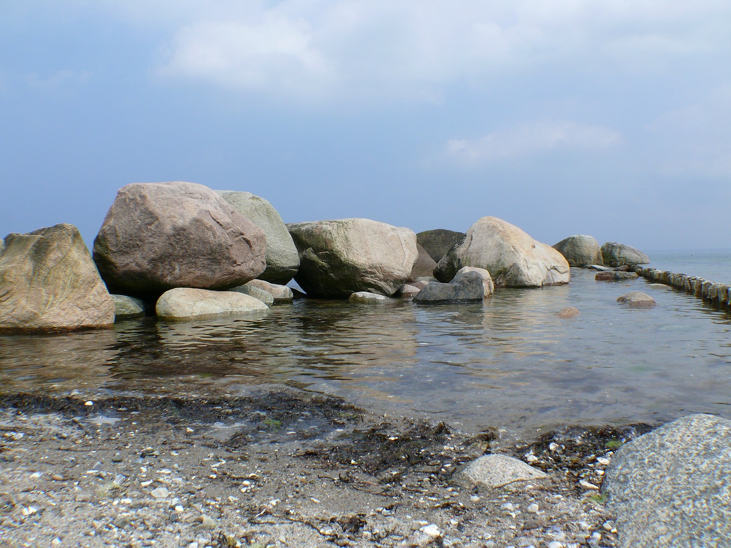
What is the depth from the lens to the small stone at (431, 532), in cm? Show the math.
Edges: (423, 526), (439, 536)
Real span parallel to the image plane ≈ 9.5 cm
Span in pixels = √((439 - 423)² + (536 - 526)²) = 19 px
Focal length ≈ 520 px
Distance from the camera = focal length · real span / span in pixels = 520 · 9.5 / 19 = 260.0 cm
